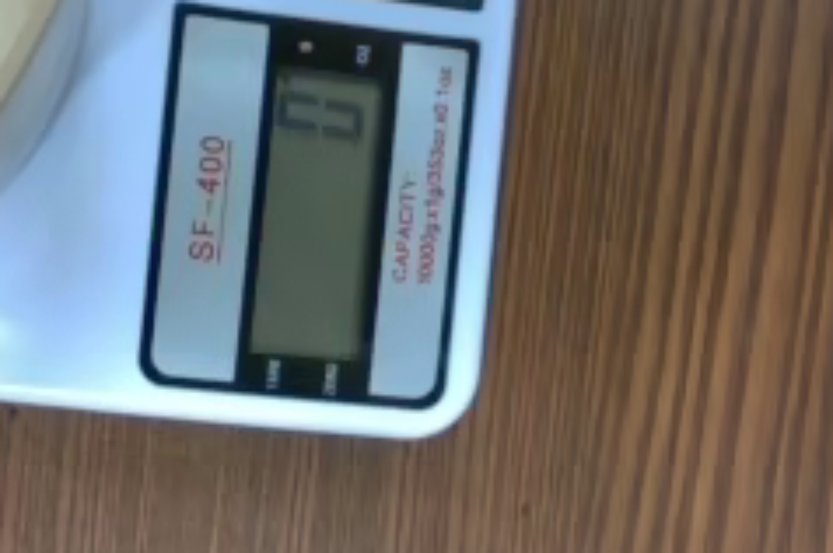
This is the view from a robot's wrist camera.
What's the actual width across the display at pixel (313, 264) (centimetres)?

2.0 centimetres

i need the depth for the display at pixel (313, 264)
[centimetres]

20.4 centimetres

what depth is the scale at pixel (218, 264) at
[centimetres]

20.3 centimetres

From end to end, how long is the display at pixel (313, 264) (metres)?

0.051 metres

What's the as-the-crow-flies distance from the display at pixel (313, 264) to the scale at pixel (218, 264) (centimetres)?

1.7 centimetres

